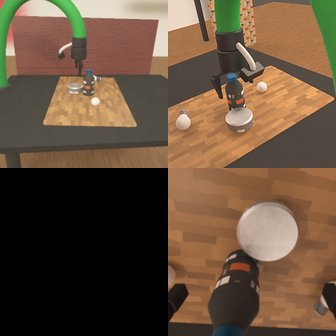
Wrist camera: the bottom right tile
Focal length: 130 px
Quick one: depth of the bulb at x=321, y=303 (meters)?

Depth: 0.239 meters.

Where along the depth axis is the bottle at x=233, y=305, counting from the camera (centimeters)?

I'd estimate 13.1 centimeters.

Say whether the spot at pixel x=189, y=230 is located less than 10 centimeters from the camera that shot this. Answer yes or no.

No

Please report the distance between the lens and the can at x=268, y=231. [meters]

Its depth is about 0.163 meters.

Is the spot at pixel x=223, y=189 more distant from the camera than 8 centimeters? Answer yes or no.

Yes

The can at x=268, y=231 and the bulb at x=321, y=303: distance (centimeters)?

18.8 centimeters or so.

